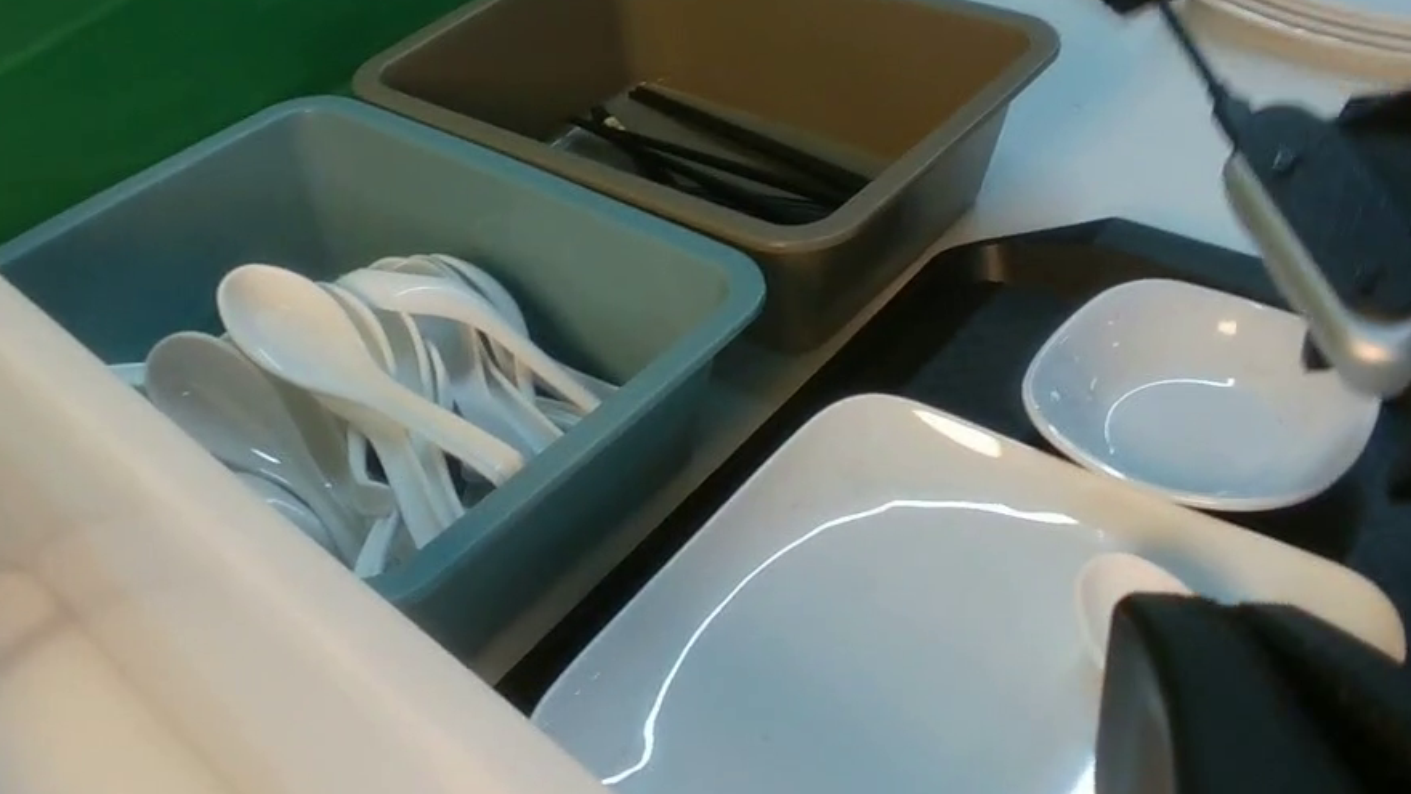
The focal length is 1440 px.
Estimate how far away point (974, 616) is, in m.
0.531
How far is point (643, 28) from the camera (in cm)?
88.8
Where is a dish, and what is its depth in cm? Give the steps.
Pixel: (1174, 398)
Endpoints: (1050, 338), (1358, 454)
Size in pixels = √((1358 − 1050)² + (454 − 338)²) = 329 px
Physical size ≈ 12.6 cm
Depth = focal length × physical size / size in pixels = 1440 × 12.6 / 329 = 55.1 cm
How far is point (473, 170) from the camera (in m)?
0.668
